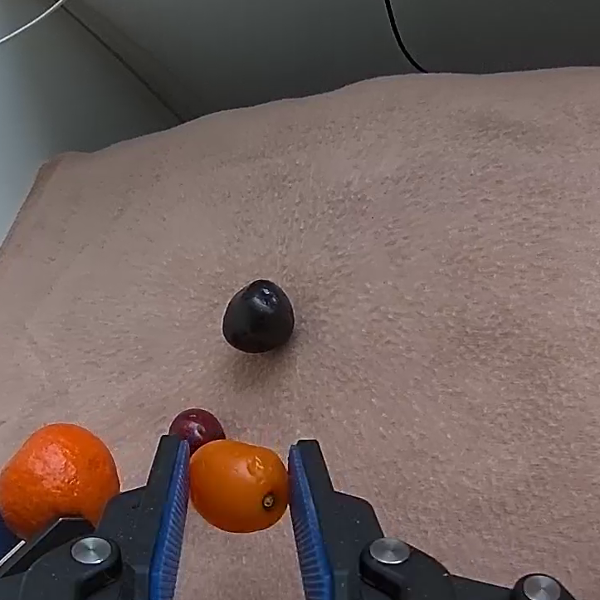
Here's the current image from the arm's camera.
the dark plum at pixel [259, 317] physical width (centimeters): 2.7
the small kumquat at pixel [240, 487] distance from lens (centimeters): 11.6
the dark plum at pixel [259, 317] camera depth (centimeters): 18.2
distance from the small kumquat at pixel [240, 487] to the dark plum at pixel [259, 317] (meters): 0.078
